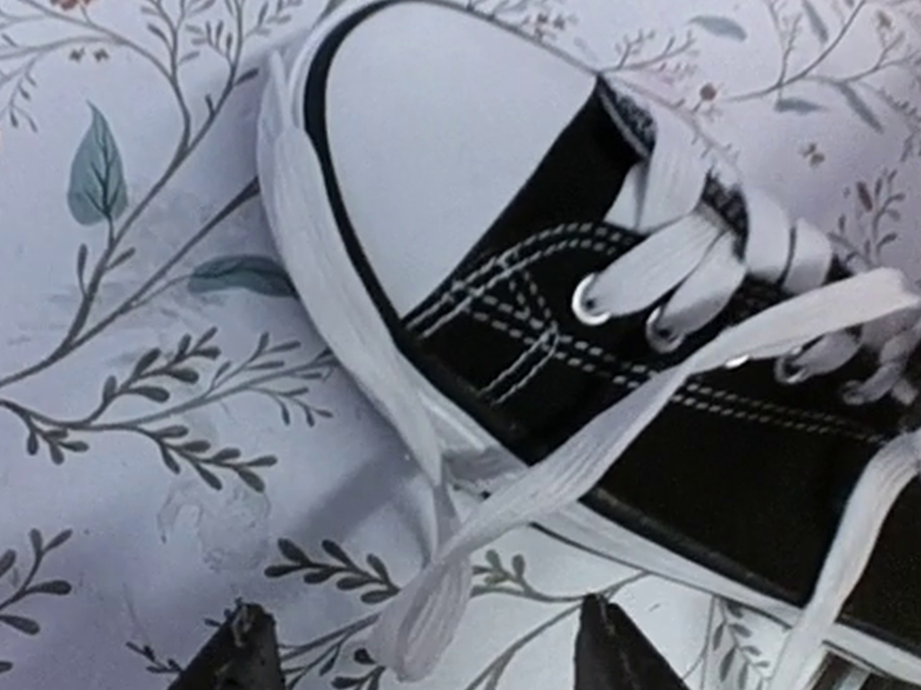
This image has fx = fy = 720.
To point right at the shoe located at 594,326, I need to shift 0.031 meters right and 0.022 meters up.
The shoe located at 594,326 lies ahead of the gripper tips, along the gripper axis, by 0.052 meters.
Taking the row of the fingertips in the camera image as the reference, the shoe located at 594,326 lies above it.
